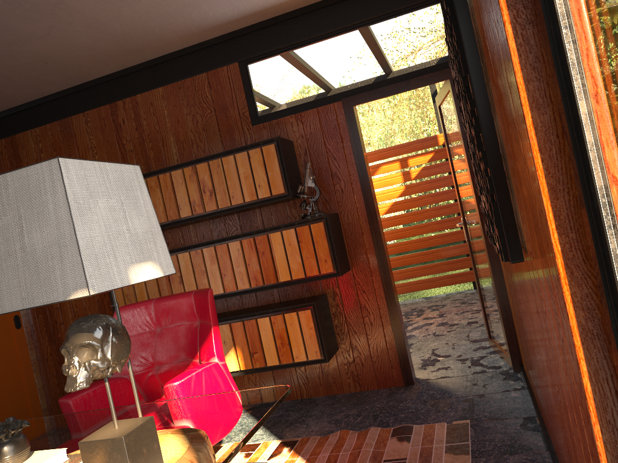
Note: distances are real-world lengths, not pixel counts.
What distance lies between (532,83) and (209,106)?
3033 millimetres

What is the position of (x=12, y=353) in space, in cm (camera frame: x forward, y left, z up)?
(413, 228, -94)

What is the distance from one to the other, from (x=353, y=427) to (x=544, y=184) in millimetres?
2313

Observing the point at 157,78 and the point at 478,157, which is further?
the point at 157,78

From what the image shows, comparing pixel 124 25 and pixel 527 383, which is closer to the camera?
pixel 527 383

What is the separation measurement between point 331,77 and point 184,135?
1125 millimetres

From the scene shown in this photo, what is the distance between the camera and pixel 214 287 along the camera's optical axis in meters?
3.49

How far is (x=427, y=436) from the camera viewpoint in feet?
8.72

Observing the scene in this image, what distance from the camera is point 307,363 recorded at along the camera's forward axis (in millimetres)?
3371

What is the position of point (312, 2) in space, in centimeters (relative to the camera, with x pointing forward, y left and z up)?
(349, -2, 149)

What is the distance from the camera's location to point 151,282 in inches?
142

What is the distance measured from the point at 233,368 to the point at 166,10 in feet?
7.38

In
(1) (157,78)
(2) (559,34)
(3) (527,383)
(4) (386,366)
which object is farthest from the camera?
(1) (157,78)

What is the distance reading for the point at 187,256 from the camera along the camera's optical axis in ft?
11.6

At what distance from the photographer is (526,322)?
2.18 meters

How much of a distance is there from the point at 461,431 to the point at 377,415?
0.59 m

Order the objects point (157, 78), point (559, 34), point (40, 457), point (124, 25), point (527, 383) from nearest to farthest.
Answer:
point (559, 34)
point (40, 457)
point (527, 383)
point (124, 25)
point (157, 78)

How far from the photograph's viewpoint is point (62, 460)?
4.54 ft

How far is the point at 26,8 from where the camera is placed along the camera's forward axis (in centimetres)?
279

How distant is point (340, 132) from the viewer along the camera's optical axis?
139 inches

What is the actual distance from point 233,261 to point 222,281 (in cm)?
17

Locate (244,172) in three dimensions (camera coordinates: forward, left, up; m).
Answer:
(3.39, 0.41, 0.38)

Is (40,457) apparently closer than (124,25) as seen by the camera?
Yes
